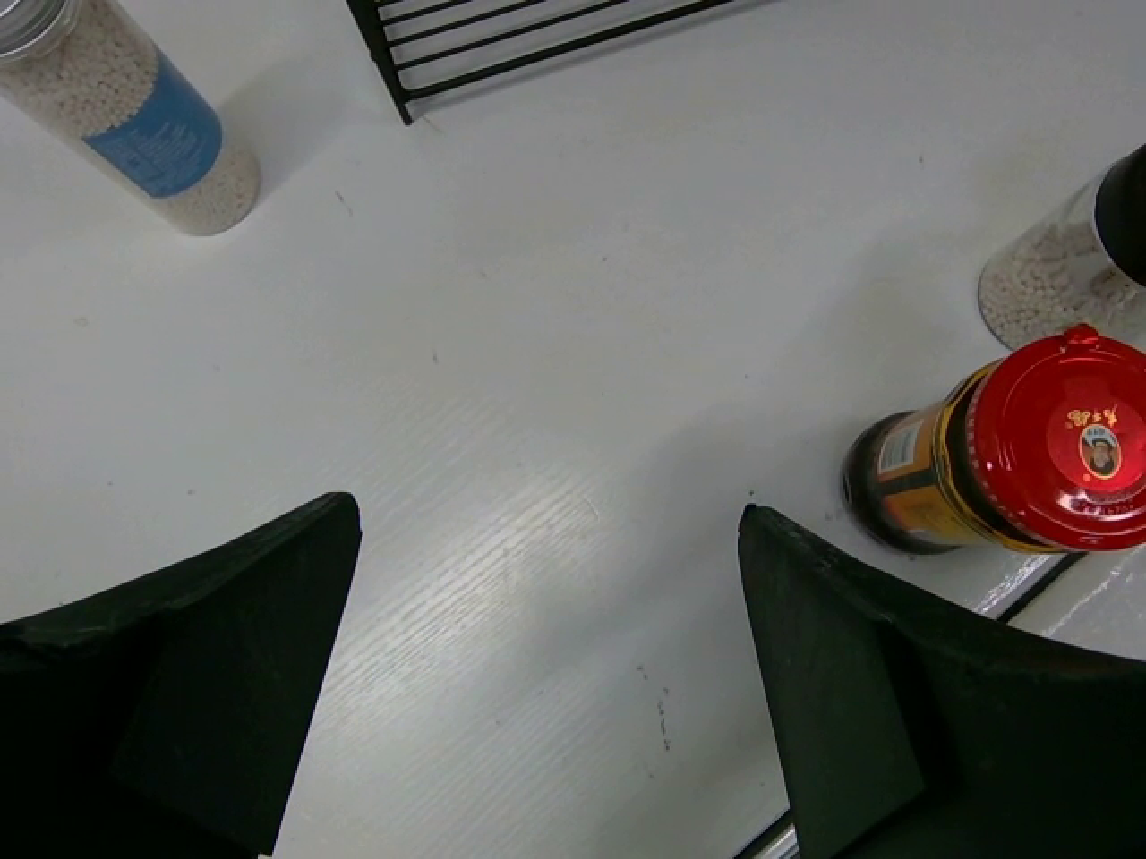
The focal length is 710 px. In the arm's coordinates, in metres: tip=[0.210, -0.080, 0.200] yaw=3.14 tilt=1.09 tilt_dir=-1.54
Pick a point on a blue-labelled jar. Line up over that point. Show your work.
Blue-labelled jar: pixel (145, 117)
Spot straight below the gripper: (582, 551)
Error right in the image ≈ -0.184 m
Error up in the image ≈ 0.178 m
Image right, in the arm's axes = (cos(yaw), sin(yaw)) = (cos(3.14), sin(3.14)) = (-1.000, 0.002)
Image up, in the arm's axes = (-sin(yaw), cos(yaw)) = (-0.002, -1.000)
Move = error right × image right + error up × image up = -0.184 × (-1.000, 0.002) + 0.178 × (-0.002, -1.000) = (0.184, -0.178) m
Target = tip + move = (0.210, -0.080) + (0.184, -0.178) = (0.394, -0.258) m
Distance to move = √(0.184² + (-0.178)²) = 0.256 m
Already lined up (within 0.02 m)? 0.256 ≥ 0.02, so no
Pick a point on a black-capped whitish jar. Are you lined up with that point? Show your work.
Black-capped whitish jar: pixel (1066, 269)
Spot straight below the gripper: (582, 551)
Error right in the image ≈ 0.204 m
Error up in the image ≈ 0.114 m
Image right, in the arm's axes = (cos(yaw), sin(yaw)) = (cos(3.14), sin(3.14)) = (-1.000, 0.002)
Image up, in the arm's axes = (-sin(yaw), cos(yaw)) = (-0.002, -1.000)
Move = error right × image right + error up × image up = 0.204 × (-1.000, 0.002) + 0.114 × (-0.002, -1.000) = (-0.204, -0.114) m
Target = tip + move = (0.210, -0.080) + (-0.204, -0.114) = (0.006, -0.194) m
Distance to move = √((-0.204)² + (-0.114)²) = 0.234 m
Lined up (within 0.02 m)? 0.234 ≥ 0.02, so no
